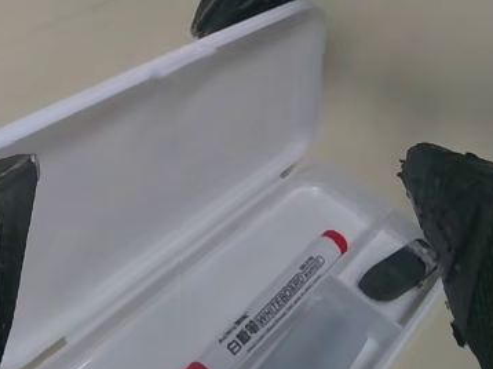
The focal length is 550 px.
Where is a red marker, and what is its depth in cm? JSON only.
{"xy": [267, 311], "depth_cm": 22.7}
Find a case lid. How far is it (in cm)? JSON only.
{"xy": [154, 153], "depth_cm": 21.5}
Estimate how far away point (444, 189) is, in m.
0.088
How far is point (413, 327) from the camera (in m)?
0.231
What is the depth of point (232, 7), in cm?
23.3
